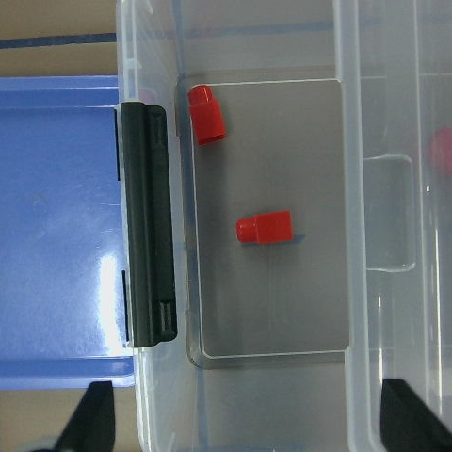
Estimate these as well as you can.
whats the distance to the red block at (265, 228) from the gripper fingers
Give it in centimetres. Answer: 30.3 centimeters.
